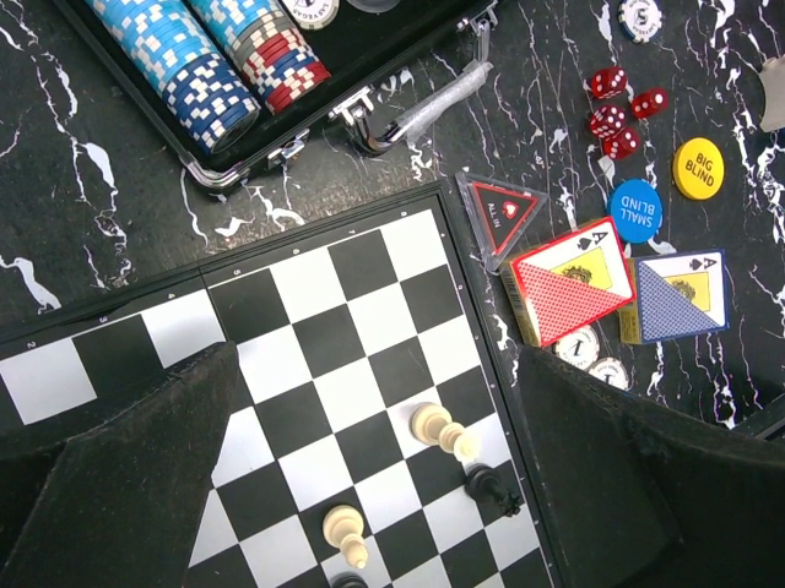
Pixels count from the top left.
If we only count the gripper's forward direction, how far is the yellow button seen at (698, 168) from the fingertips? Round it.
about 25 cm
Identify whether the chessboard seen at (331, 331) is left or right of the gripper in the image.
left
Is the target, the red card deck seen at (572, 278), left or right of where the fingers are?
right
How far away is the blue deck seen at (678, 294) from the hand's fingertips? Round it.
about 32 cm
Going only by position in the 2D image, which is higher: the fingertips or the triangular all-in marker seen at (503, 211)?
the triangular all-in marker seen at (503, 211)
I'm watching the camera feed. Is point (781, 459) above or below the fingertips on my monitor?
below
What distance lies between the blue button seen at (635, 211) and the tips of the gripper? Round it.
about 31 cm
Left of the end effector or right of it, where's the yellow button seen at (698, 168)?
right
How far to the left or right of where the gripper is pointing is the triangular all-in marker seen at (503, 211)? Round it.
8 cm to the right
